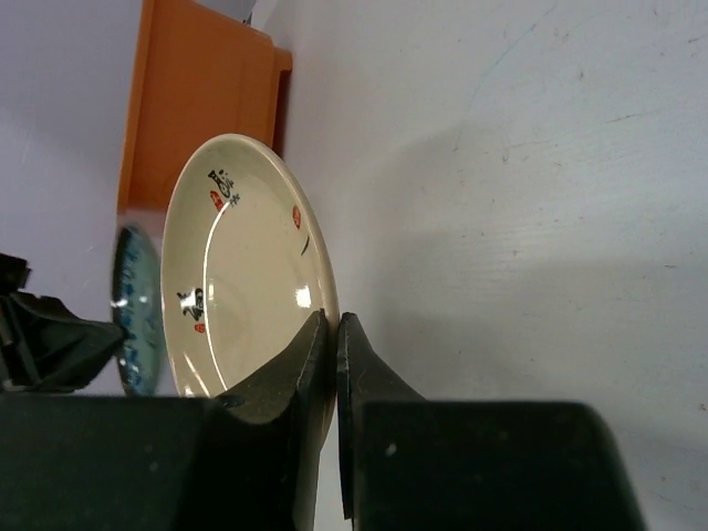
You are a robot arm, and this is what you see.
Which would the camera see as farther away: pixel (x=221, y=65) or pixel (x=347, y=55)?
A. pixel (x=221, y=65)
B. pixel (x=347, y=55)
A
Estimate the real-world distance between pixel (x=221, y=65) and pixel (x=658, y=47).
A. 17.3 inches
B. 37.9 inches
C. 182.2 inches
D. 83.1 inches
A
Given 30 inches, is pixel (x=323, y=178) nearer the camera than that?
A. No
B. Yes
B
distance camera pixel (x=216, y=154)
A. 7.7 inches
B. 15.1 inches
A
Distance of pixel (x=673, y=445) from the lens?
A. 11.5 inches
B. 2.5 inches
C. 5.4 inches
C
